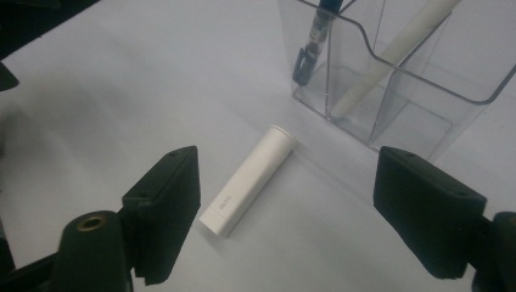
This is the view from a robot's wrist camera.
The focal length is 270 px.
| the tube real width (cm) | 2.2 |
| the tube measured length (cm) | 8.9 |
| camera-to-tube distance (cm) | 19.0 |
